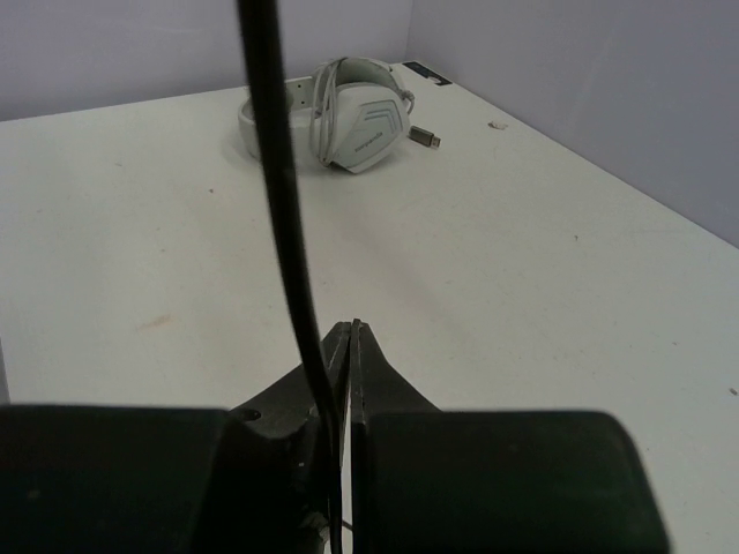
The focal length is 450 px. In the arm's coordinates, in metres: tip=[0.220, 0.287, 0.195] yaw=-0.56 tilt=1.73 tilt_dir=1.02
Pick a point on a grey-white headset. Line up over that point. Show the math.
Grey-white headset: at (346, 121)
Where the gripper would land: (327, 534)
Offset right in the picture ~ -0.010 m (measured parallel to the ground, though from here the point appears right of the landing spot)
Offset up in the picture ~ 0.385 m
Picture right, in the arm's axes = (cos(yaw), sin(yaw)) = (cos(-0.56), sin(-0.56)) = (0.847, -0.531)
Picture up, in the arm's axes = (-sin(yaw), cos(yaw)) = (0.531, 0.847)
Move = offset right * picture right + offset up * picture up = -0.010 * (0.847, -0.531) + 0.385 * (0.531, 0.847) = (0.196, 0.331) m
Goal = tip + move = (0.220, 0.287) + (0.196, 0.331) = (0.416, 0.618) m
Distance to move = sqrt(0.196**2 + 0.331**2) = 0.385 m
Lined up to begin with (within 0.02 m)? 0.385 >= 0.02, so no
